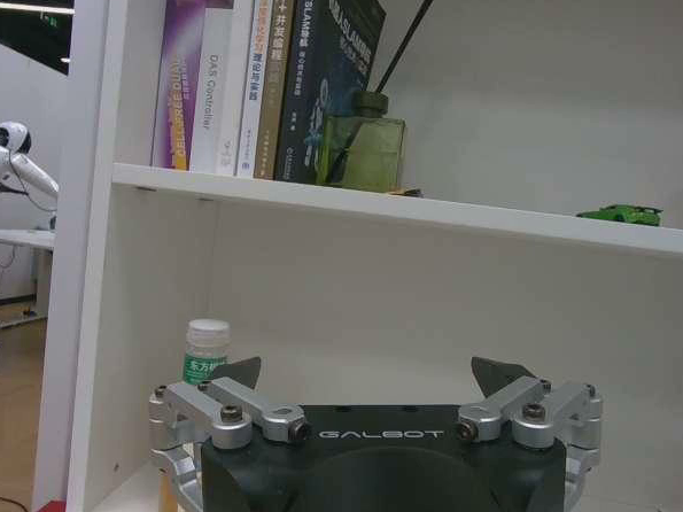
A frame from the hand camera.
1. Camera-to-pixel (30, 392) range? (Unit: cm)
Roughly 234.5 cm from the viewpoint.
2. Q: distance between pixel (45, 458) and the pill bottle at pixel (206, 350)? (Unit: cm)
It comes to 49.5 cm.
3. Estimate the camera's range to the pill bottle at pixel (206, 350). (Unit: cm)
Looks like 43.0 cm.
